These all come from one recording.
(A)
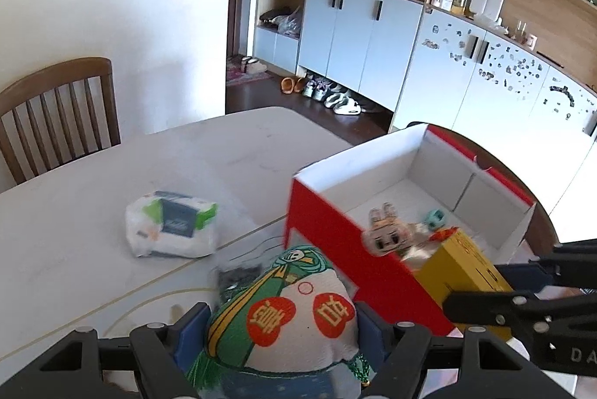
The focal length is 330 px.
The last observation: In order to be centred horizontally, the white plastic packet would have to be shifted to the right.
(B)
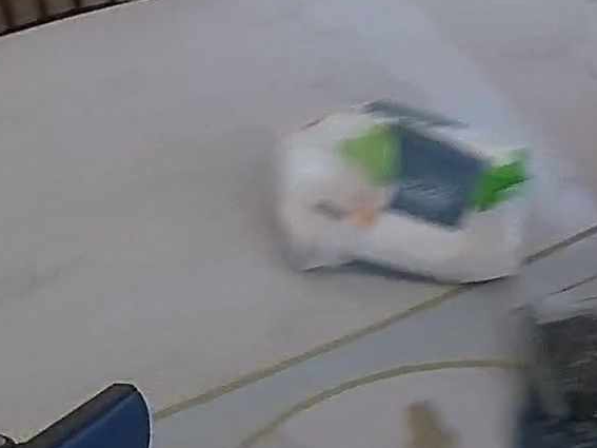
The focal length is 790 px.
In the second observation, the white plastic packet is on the right.
